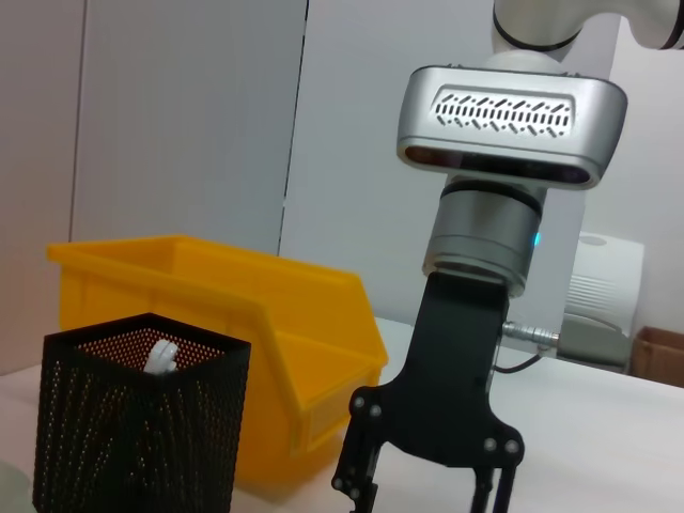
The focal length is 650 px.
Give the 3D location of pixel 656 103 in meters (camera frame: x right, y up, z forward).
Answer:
(1.273, 0.619, 2.599)

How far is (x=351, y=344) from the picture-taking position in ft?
1.691

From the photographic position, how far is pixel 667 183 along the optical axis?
8.617 feet

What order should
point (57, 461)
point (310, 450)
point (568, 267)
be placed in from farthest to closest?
point (568, 267), point (310, 450), point (57, 461)

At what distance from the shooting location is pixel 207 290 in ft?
1.346

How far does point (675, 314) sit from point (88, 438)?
2.812 m

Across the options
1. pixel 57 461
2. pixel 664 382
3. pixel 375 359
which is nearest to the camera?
pixel 57 461

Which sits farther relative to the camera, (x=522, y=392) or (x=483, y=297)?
(x=522, y=392)

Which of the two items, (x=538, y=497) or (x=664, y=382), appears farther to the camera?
(x=664, y=382)

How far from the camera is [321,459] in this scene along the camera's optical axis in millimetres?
466

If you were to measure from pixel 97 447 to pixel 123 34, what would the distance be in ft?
1.392

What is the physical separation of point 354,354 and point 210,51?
1.305 feet

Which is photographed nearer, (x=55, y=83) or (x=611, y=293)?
(x=55, y=83)

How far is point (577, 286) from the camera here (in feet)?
8.782

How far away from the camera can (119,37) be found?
59.3cm

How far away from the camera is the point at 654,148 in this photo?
8.607 ft

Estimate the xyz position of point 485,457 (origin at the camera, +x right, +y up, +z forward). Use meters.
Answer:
(0.067, -0.088, 0.290)

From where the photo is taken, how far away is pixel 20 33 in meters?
0.497

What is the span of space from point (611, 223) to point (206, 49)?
237.1 cm

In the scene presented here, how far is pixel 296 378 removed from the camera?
0.530 meters

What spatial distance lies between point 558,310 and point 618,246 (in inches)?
77.68

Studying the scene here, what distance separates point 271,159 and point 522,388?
444mm

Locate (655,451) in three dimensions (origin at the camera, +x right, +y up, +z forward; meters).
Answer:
(0.276, -0.165, 0.564)
